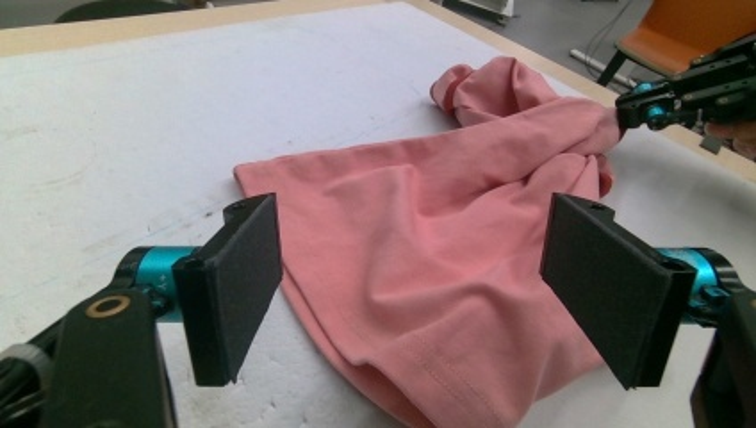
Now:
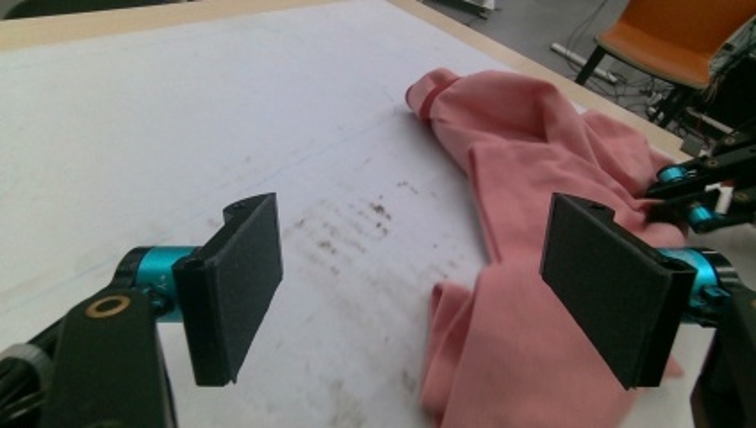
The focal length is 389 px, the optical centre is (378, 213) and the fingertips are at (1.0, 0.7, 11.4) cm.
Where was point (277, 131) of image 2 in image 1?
[314, 119]
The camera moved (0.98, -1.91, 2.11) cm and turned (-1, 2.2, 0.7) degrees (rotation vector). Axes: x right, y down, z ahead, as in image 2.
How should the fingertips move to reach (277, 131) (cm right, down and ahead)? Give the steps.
Same point in image 1: (314, 119)
Lens distortion: small
Corrected for the turn = (314, 119) rotated by (1, -2.2, -0.7) degrees = (297, 112)
Disparity in x = 297 − 277 = 20 px
Pixels from centre = 297 − 378 = -81 px
Depth = (focal length × move right − pixels from centre × move ahead) / disparity = (389 × 0.98 − (-81) × 2.11) / 20 = (381.22 − (-170.91)) / 20 = 552.13 / 20 = 27.6 cm
Right of the camera = (x − centre x) × depth / focal length = (277 − 378) × 27.6 / 389 = -7.2 cm
Down from the camera = (y − centre y) × depth / focal length = (131 − 213) × 27.6 / 389 = -5.8 cm
From the fingertips = (right, down, depth) − fingertips = (-7.2, -5.8, 27.6) − (1.0, 0.7, 11.4) = (-8.2, -6.5, 16.2) cm
Would closing now pinch that exact spot? no
